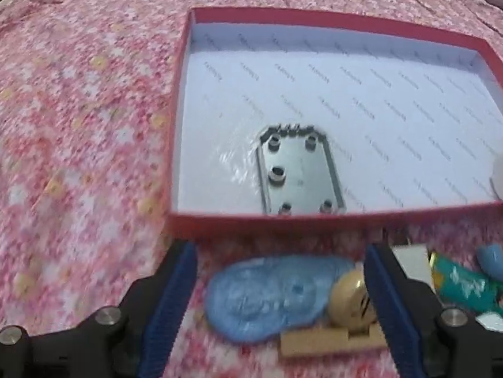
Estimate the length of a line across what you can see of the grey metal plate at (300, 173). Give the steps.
Physical size ≈ 4.7 cm
Opposite edges: (258, 175), (334, 164)
Size in the image = √((334 - 258)² + (175 - 164)²) = 77 px
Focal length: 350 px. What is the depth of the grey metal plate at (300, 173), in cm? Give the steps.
Depth = focal length · physical size / size in the image = 350 · 4.7 / 77 = 21.4 cm
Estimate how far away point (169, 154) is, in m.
0.177
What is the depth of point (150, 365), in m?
0.066
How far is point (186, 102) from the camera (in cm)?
23.4
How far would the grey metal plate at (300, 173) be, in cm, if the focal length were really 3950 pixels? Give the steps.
Depth = focal length · physical size / size in the image = 3950 · 4.7 / 77 = 241.1 cm
